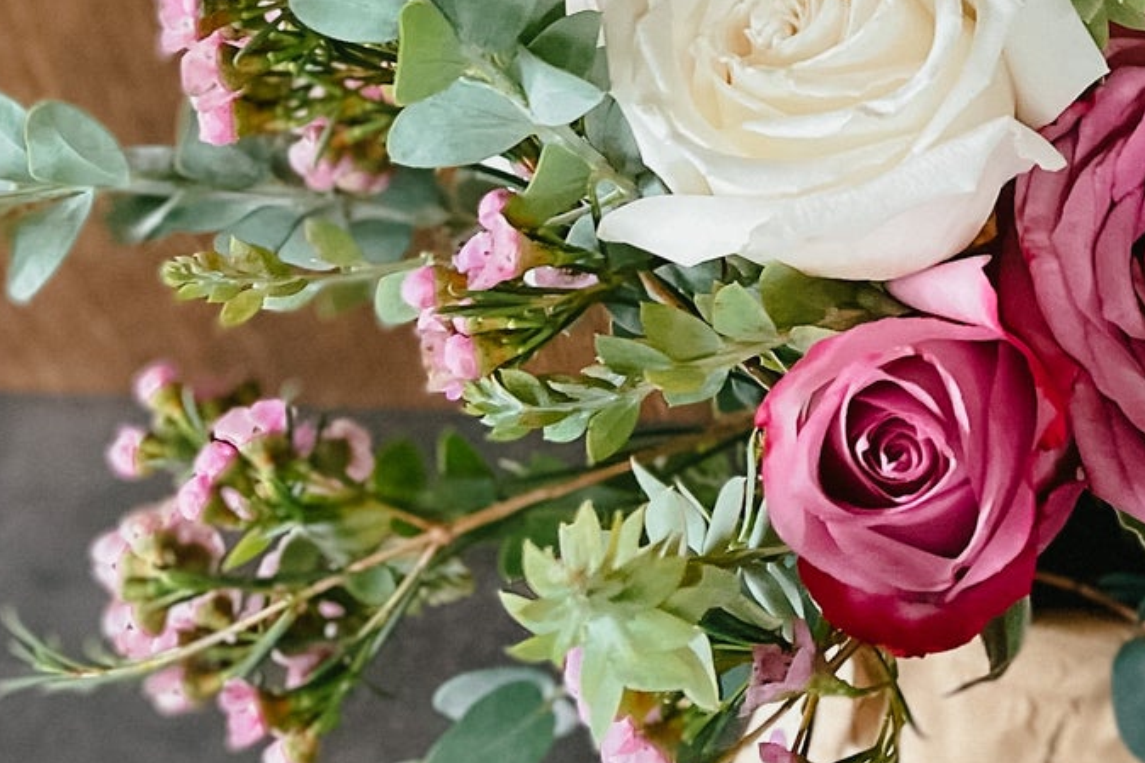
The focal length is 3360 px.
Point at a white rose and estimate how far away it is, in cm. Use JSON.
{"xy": [829, 55], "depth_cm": 49.6}
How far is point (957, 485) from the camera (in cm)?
49.8
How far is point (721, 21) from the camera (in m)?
0.50
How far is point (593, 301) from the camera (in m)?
0.55
